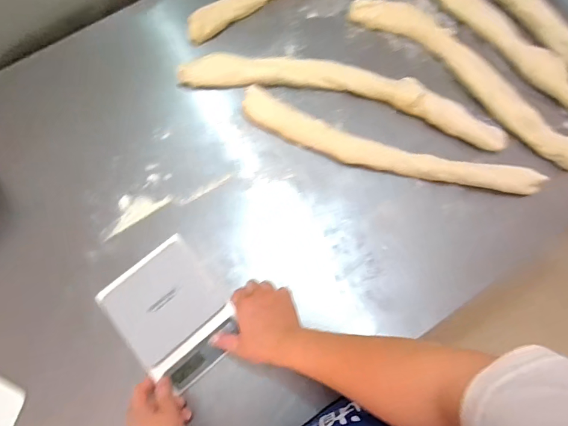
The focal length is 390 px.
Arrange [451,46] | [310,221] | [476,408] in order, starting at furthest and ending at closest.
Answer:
[451,46] → [310,221] → [476,408]

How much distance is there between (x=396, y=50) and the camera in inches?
28.43

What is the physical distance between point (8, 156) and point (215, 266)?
1.876 feet

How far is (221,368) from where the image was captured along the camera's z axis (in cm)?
56.9

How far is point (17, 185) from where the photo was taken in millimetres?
849

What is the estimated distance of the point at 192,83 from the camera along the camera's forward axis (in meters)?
0.685

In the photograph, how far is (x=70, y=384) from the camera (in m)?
0.566

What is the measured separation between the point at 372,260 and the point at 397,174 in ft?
0.488

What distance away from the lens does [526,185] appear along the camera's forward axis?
24.60 inches

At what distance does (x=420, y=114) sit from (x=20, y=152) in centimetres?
81.5

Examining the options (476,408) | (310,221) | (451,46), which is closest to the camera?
(476,408)

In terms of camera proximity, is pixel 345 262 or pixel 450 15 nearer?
pixel 345 262

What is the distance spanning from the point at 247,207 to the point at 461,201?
0.353 m

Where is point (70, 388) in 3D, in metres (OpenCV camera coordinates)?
(-0.305, 0.251, 0.565)

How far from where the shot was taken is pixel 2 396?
0.552m

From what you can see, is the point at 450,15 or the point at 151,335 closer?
the point at 151,335

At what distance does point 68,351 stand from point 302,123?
501mm

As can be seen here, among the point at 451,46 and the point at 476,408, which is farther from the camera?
the point at 451,46

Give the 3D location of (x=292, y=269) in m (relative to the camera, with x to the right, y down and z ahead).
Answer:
(0.013, 0.087, 0.613)

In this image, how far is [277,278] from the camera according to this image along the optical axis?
0.609 metres

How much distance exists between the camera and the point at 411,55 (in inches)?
28.32

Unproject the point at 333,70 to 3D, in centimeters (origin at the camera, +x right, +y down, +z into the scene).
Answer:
(8.6, -24.7, 68.4)

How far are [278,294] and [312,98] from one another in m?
0.356
